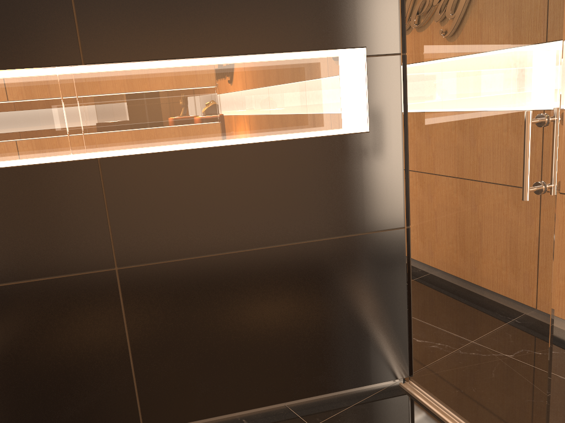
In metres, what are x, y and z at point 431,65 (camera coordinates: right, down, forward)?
(0.67, -0.65, 2.19)

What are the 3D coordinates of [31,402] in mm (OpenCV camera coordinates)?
(-1195, 912, 2327)

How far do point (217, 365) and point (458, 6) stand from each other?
6.57ft

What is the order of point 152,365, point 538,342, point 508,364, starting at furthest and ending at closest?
point 152,365 → point 508,364 → point 538,342

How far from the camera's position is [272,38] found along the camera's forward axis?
223cm

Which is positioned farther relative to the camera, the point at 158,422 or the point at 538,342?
the point at 158,422

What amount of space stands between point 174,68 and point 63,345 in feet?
4.56

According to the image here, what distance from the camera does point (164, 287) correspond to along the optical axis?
7.73 feet

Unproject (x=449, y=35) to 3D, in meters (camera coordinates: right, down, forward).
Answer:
(0.71, -0.74, 2.06)

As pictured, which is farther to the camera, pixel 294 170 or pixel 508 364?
pixel 294 170

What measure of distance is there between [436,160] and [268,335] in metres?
1.21

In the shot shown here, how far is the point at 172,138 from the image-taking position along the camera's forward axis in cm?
223

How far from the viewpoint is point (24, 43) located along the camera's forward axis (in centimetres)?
202

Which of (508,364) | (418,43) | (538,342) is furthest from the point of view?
(418,43)

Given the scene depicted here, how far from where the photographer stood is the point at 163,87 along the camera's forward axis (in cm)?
218

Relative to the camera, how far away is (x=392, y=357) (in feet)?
8.92

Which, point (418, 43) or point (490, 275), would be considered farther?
point (418, 43)

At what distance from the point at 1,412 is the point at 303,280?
1.56 meters

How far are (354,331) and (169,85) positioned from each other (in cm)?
157

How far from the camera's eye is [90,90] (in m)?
2.12

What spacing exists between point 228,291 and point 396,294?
0.91 metres

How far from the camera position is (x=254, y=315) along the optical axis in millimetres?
2489

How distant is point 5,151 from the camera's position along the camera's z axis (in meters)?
2.09
